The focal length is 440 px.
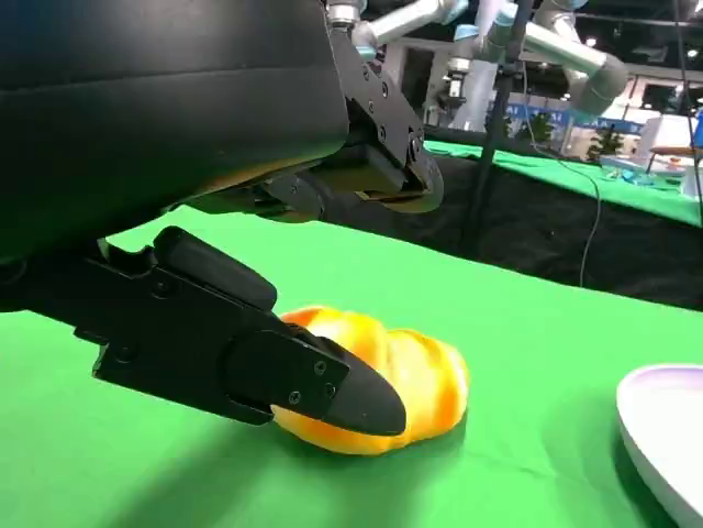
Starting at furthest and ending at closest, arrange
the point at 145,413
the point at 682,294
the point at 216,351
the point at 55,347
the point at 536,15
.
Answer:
the point at 536,15, the point at 682,294, the point at 55,347, the point at 145,413, the point at 216,351

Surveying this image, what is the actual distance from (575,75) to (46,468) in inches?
66.01

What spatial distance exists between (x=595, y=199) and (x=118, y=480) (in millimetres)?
886

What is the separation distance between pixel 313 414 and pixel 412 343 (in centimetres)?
9.7

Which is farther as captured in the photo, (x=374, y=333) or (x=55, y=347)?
(x=55, y=347)

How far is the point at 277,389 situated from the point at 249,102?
64 millimetres

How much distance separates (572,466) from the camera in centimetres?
19.9

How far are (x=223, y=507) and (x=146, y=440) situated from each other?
0.160 feet

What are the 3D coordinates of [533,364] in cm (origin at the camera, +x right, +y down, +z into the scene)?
(11.9, 6.7, 29.1)

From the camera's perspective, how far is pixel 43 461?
16.1cm

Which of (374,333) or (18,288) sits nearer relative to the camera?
(18,288)

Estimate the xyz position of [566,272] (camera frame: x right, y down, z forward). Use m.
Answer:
(0.429, 0.014, 0.886)

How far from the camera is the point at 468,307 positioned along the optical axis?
37.7cm

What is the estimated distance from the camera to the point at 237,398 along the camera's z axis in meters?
0.099

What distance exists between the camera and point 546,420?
23.2 centimetres

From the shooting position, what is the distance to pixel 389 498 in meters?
0.168

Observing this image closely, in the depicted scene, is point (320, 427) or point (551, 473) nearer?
point (320, 427)

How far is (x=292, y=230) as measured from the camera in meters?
0.543

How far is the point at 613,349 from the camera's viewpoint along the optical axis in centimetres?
33.5

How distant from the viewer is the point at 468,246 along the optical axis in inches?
36.25

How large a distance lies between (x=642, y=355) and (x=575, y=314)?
76 mm

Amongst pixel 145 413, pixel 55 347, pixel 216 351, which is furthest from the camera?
pixel 55 347

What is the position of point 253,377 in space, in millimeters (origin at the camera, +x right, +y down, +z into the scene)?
(-23, 25, 98)
